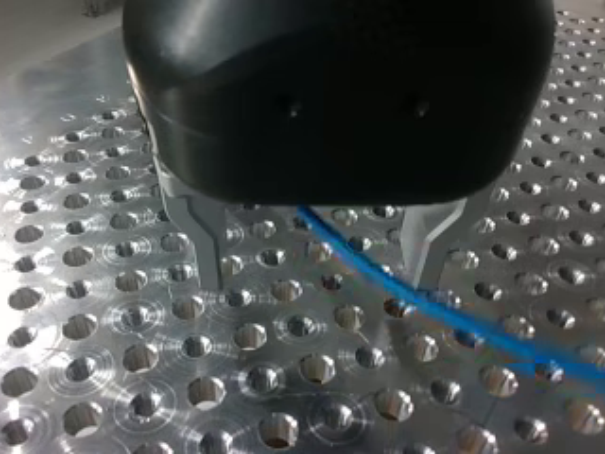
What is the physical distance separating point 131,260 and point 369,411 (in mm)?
83

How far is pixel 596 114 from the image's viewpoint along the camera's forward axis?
0.258 meters

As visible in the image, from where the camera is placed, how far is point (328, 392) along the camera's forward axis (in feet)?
0.458

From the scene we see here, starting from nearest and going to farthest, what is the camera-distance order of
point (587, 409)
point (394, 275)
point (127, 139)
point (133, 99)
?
point (587, 409) < point (394, 275) < point (127, 139) < point (133, 99)

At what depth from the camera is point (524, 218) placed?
199mm

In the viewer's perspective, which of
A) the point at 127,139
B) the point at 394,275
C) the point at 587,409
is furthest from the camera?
the point at 127,139

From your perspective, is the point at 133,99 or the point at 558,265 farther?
the point at 133,99

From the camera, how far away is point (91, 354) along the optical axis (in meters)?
0.144

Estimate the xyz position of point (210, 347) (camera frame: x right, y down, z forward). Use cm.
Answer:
(-2.4, 3.1, 14.8)

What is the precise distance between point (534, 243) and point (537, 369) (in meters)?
0.052

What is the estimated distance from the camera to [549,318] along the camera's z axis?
6.47 inches

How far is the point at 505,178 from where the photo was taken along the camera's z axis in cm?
21.6

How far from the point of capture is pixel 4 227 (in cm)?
17.9

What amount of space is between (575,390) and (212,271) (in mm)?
97

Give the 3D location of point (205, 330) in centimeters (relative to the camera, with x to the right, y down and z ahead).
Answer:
(-2.6, 2.8, 15.2)

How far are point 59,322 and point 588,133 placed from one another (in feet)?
0.707

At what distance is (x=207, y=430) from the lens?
5.11 inches

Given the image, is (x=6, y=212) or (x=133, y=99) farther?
(x=133, y=99)

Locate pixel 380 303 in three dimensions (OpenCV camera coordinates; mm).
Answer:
(22, 22, 164)

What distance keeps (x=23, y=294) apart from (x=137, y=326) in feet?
0.117

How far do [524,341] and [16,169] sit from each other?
177 mm

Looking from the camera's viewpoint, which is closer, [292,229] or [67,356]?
[67,356]

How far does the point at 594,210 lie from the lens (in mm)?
206
